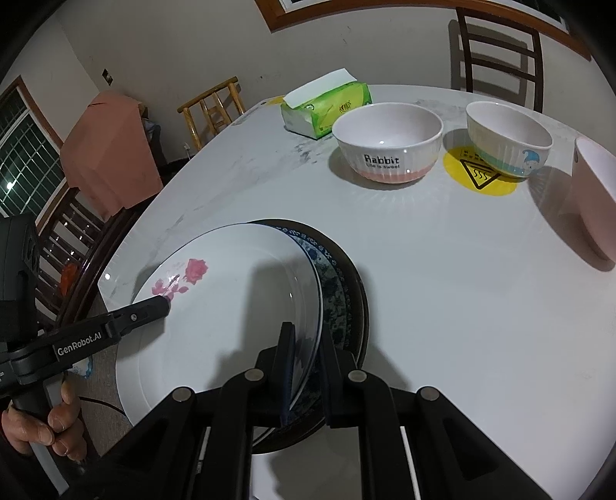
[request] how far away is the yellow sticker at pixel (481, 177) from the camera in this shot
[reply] Close to 19 cm.
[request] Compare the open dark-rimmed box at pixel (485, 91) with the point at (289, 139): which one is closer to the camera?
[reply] I can't spot any open dark-rimmed box.
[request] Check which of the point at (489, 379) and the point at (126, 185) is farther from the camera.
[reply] The point at (126, 185), by depth.
